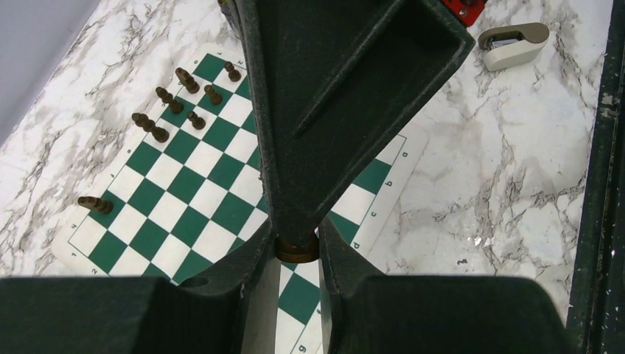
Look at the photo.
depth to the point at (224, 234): 13.8 in
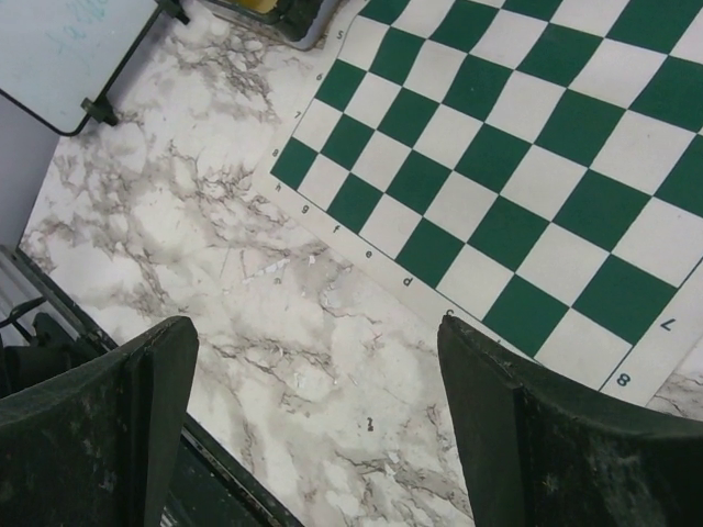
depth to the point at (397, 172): 13.8 in
